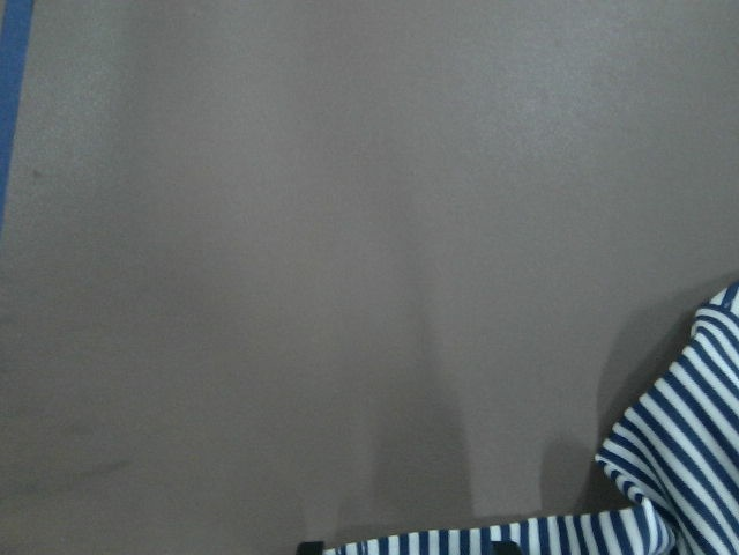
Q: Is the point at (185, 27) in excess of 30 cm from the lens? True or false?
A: False.
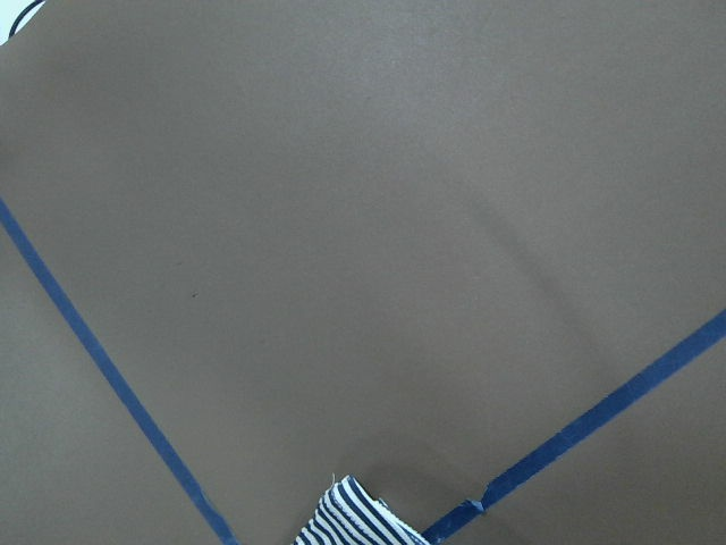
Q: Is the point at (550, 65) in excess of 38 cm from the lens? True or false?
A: False.
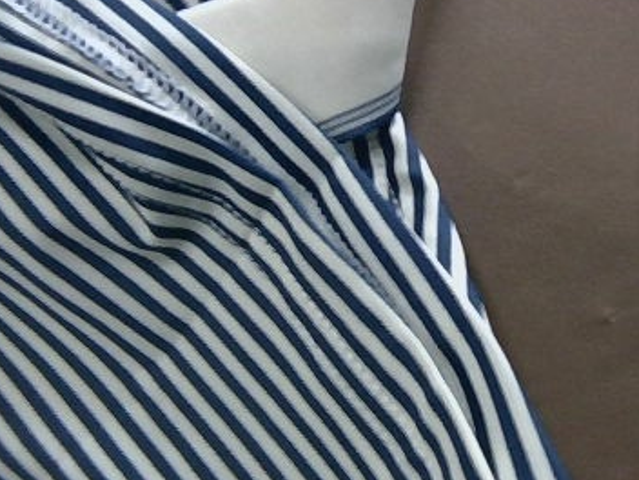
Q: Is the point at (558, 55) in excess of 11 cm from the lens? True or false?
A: True.
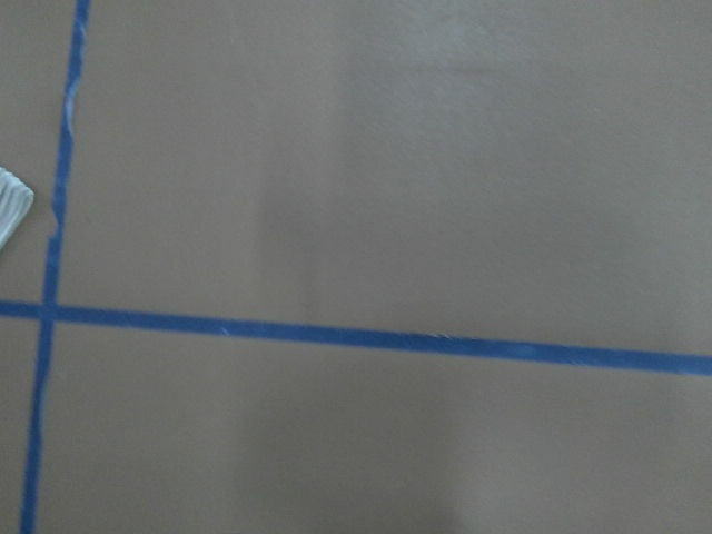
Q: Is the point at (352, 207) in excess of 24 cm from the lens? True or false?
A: True.
